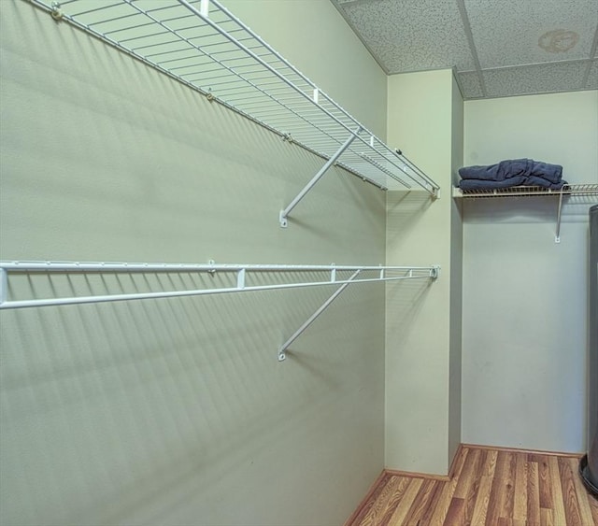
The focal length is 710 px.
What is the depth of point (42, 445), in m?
1.993
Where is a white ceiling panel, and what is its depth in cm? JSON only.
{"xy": [534, 78], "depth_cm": 380.5}
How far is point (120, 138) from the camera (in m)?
2.136
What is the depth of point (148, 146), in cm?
220.4
